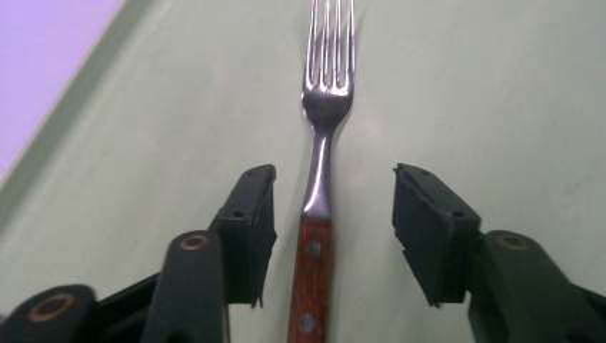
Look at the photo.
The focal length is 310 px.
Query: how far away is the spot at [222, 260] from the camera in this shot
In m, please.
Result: 0.065 m
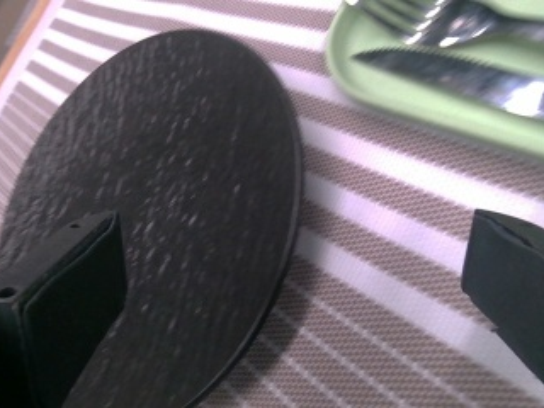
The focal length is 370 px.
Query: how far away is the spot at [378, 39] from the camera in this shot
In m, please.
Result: 0.167 m
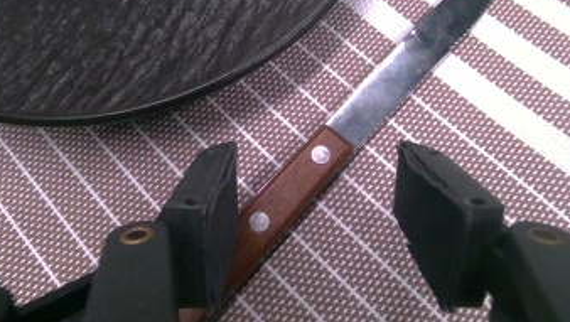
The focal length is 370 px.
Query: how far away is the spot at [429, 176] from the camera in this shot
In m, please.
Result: 0.082 m
